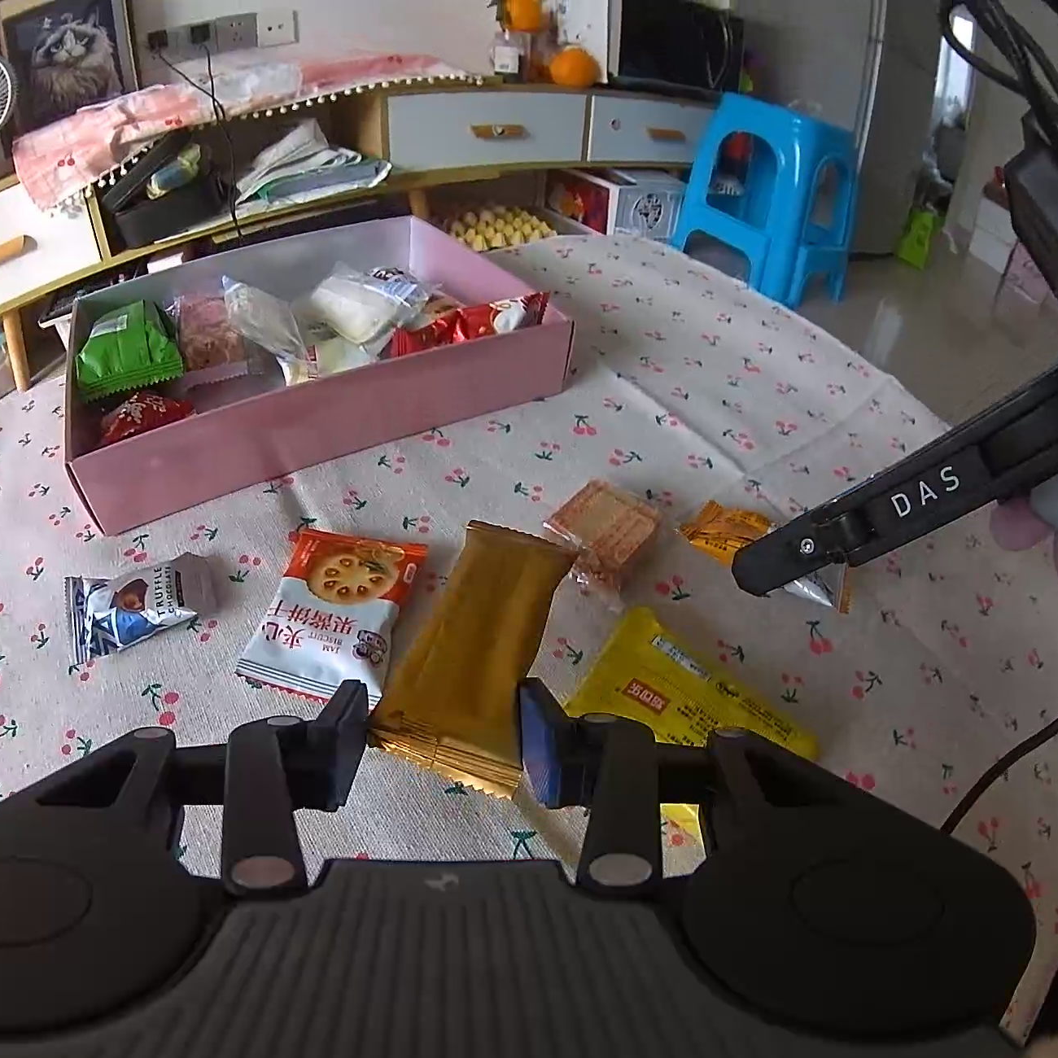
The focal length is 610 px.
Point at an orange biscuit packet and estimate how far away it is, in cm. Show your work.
Location: (330, 618)
Opposite edges: (276, 593), (391, 630)
Size in pixels = sqrt((391 - 276)^2 + (630 - 593)^2) = 121 px
Real size ≈ 4.3 cm
Distance from the camera = focal length * real size / size in pixels = 610 * 4.3 / 121 = 21.7 cm
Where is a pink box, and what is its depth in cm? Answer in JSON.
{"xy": [203, 456], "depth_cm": 24.0}
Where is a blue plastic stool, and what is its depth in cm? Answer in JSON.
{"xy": [786, 251], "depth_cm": 101.4}
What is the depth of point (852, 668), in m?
0.199
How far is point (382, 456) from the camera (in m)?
0.280
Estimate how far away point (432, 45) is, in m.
0.992
